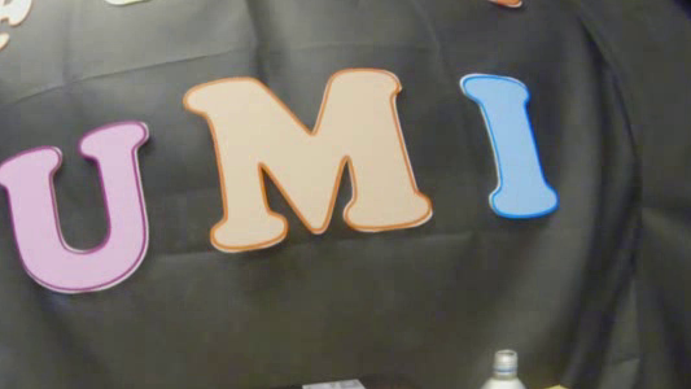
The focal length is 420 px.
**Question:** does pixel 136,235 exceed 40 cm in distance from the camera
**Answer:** Yep.

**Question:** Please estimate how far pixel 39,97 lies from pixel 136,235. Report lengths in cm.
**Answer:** Best guess: 40 cm.

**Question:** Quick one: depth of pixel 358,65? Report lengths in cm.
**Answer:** It's about 75 cm away.

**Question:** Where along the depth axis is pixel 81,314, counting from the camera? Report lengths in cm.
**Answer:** It's roughly 58 cm from the lens.

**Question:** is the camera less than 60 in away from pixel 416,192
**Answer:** Yep.

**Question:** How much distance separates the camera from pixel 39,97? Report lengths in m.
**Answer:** Roughly 0.66 m.

